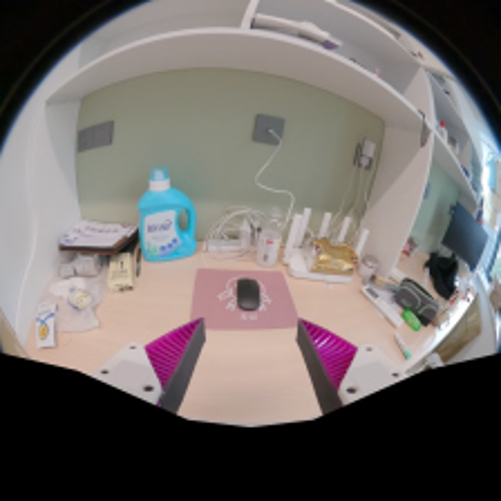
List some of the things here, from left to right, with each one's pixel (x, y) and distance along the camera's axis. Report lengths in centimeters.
blue detergent bottle: [159, 206]; 47.3 cm
pink mouse pad: [213, 298]; 47.7 cm
black computer mouse: [247, 289]; 49.8 cm
clear plastic bottle: [269, 238]; 55.9 cm
white wifi router: [294, 253]; 64.6 cm
gold foil package: [325, 256]; 56.3 cm

